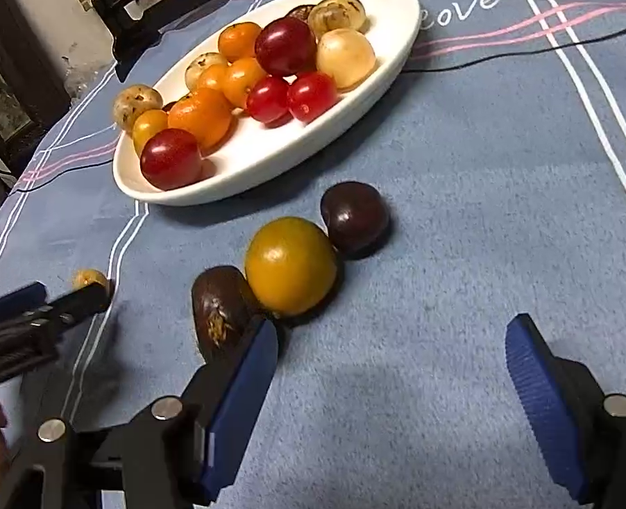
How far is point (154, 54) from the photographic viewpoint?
0.555 meters

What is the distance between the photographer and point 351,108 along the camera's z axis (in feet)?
0.673

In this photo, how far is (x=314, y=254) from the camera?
0.542 feet

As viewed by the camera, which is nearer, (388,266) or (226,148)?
(388,266)

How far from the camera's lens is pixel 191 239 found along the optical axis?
0.251 metres

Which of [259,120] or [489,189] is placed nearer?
[489,189]

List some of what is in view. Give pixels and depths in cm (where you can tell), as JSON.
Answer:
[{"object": "thin black cable", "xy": [608, 37]}, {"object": "yellow-orange fruit", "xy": [290, 265], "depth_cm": 16.2}, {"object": "dark brown wrinkled fruit", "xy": [219, 316], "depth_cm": 15.4}, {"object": "plate", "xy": [243, 154]}, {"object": "dark plum", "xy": [354, 218], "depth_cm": 17.5}, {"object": "tan fruit", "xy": [90, 277], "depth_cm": 25.4}]

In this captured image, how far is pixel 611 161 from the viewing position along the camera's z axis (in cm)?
14.8

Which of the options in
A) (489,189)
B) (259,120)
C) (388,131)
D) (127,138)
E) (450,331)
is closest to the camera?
(450,331)

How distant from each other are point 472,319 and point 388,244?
5.1 centimetres

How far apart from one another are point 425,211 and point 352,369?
75 millimetres

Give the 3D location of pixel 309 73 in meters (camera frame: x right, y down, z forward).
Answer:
(-0.005, -0.106, 0.236)

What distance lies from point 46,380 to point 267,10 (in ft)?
1.203

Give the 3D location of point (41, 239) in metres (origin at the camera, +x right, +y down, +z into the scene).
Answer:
(-0.286, -0.007, 0.381)

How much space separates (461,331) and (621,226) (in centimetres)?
7.4

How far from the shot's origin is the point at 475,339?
142 millimetres

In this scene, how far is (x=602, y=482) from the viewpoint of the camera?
0.054 metres

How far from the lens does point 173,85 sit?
365 millimetres
